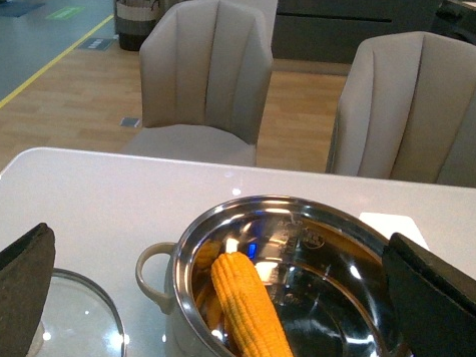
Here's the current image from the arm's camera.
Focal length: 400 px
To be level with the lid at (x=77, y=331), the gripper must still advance 231 millimeters.
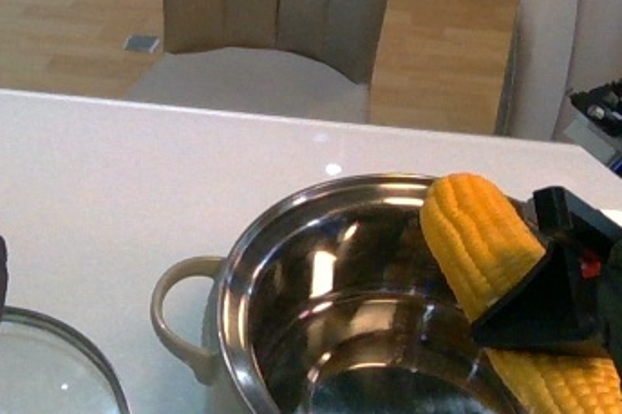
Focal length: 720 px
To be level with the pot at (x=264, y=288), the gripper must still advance 232 millimeters.
